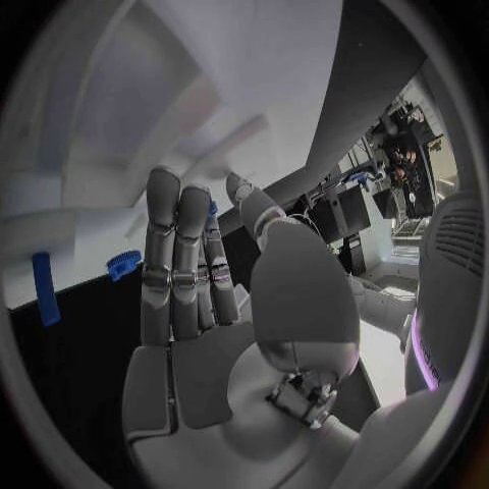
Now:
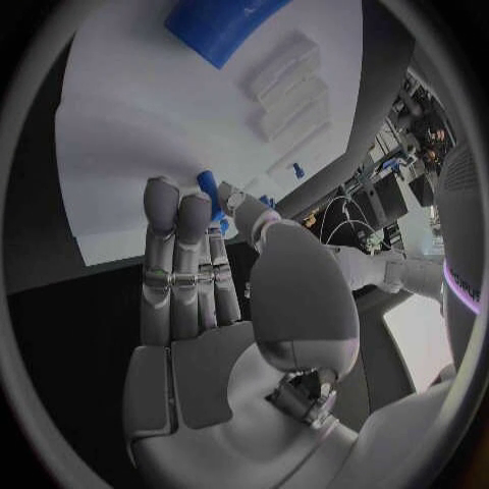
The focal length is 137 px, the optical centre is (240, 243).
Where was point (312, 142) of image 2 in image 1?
[228, 155]
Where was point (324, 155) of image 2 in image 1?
[268, 170]
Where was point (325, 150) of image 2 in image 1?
[267, 164]
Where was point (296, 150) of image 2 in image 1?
[197, 171]
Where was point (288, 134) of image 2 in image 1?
[159, 151]
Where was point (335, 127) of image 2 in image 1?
[283, 129]
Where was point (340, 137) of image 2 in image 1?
[295, 145]
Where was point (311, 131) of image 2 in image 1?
[220, 136]
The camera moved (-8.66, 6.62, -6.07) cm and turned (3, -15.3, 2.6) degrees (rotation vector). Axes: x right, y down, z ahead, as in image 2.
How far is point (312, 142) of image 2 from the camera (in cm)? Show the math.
In image 1: (228, 155)
Lens distortion: too large to triangulate
Estimated depth ≈ 15.7 cm
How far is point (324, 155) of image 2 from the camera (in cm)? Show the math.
In image 1: (268, 170)
Lens distortion: too large to triangulate
Estimated depth ≈ 21.2 cm
